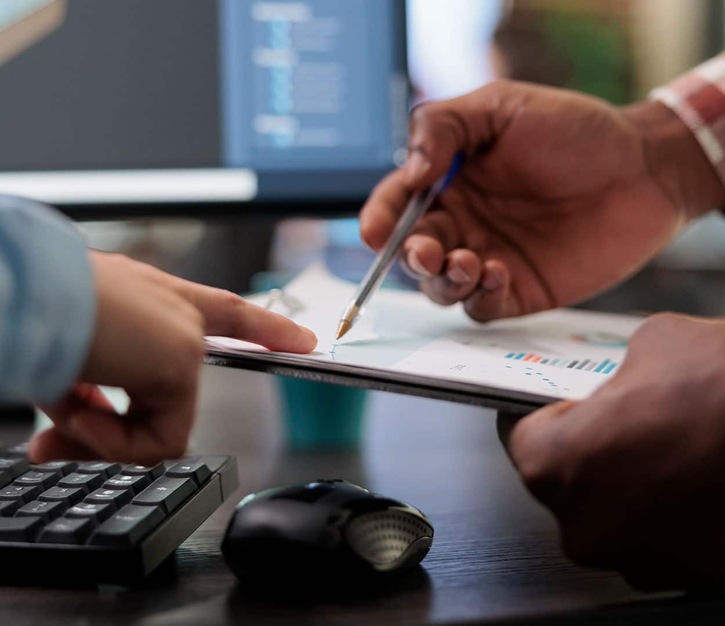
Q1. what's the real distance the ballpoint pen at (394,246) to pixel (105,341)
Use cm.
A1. About 29.2 centimetres.

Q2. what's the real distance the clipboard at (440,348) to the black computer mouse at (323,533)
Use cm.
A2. About 14.3 centimetres.

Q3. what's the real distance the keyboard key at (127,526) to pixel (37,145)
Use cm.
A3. About 41.6 centimetres.

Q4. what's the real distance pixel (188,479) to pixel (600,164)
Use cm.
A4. About 41.3 centimetres.

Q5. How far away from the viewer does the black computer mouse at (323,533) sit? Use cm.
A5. About 45.9 centimetres.

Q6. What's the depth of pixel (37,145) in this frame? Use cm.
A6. About 80.6 centimetres.

